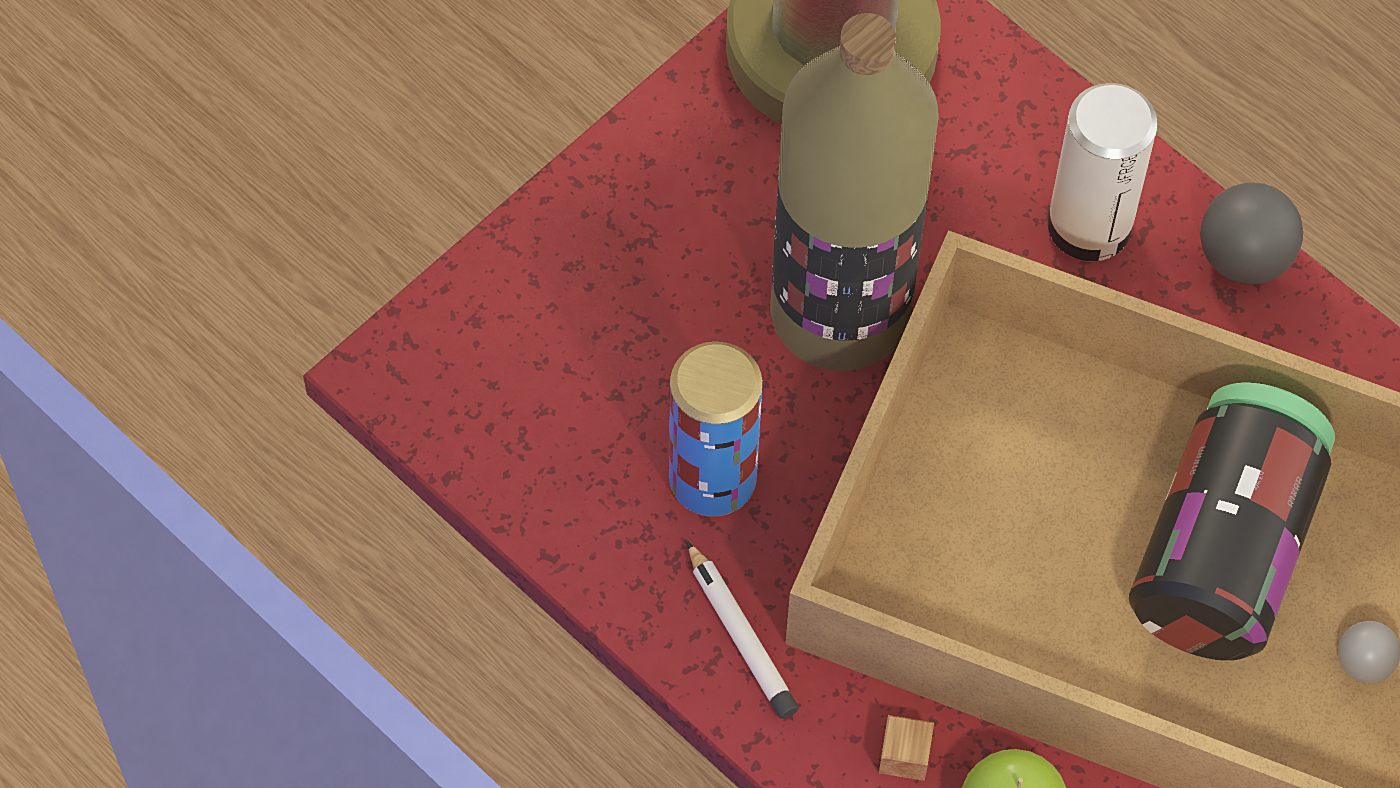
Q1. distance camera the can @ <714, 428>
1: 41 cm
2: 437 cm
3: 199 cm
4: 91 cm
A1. 3

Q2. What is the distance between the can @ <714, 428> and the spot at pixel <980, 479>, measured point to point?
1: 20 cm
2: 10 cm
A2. 1

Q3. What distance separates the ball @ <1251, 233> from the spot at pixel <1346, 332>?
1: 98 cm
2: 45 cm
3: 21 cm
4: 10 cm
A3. 4

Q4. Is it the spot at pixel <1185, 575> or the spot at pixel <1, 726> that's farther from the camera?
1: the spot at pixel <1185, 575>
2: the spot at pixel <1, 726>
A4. 2

